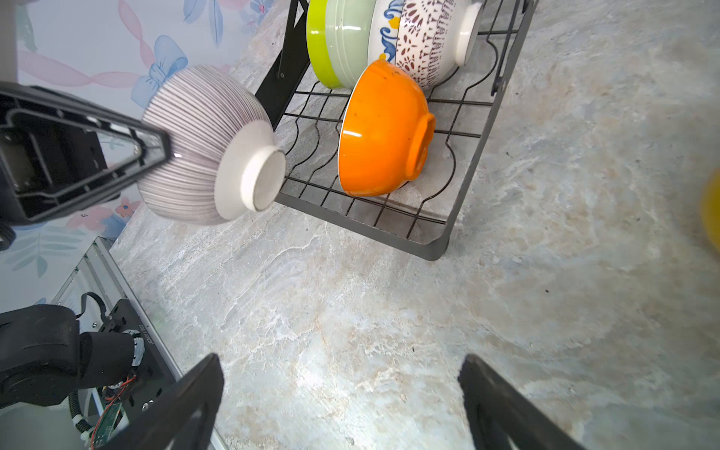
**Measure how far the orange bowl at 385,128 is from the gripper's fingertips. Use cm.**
Approximately 17.0 centimeters.

